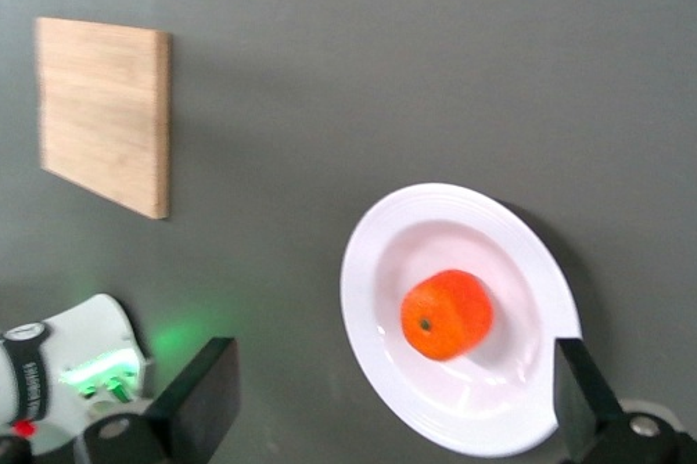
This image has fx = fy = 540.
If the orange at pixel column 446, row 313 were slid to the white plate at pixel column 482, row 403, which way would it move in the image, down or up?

down

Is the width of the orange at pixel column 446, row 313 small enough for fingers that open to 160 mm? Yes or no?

yes

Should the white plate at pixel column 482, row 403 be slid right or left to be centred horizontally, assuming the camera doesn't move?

left

